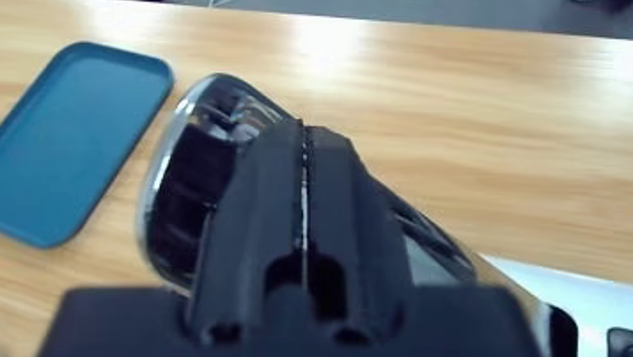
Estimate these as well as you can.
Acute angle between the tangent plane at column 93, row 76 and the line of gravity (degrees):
89
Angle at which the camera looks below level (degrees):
60
